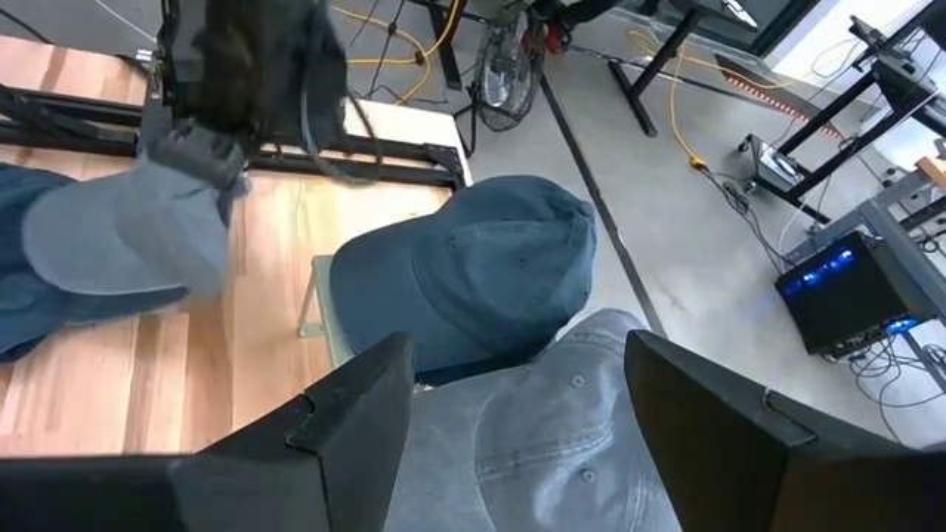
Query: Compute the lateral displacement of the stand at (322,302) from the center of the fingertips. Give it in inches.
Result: left: 6.0 inches
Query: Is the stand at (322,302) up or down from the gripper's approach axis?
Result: down
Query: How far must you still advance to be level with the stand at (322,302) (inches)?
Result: 11.3 inches
